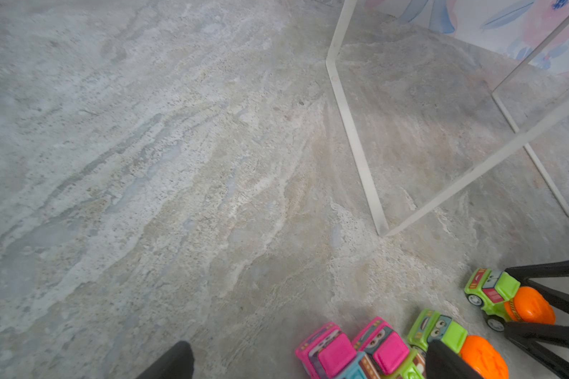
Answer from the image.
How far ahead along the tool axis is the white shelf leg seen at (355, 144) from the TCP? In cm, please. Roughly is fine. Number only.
18
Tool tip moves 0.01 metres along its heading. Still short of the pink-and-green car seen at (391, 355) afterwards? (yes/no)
yes
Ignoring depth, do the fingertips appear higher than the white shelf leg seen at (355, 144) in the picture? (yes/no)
no
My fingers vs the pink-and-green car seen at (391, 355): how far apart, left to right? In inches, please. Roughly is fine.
right by 2
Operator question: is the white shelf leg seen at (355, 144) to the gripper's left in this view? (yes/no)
no
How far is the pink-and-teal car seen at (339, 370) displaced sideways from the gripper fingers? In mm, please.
right by 16
